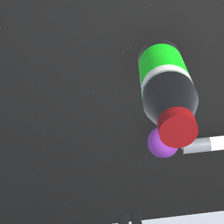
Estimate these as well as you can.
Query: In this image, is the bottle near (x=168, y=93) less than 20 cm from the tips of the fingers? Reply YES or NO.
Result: YES
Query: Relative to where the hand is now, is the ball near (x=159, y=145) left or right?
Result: right
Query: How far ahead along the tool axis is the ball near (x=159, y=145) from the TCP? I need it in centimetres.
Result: 23 cm
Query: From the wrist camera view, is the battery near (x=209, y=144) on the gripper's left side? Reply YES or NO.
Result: NO
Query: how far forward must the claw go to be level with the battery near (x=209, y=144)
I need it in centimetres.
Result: 25 cm
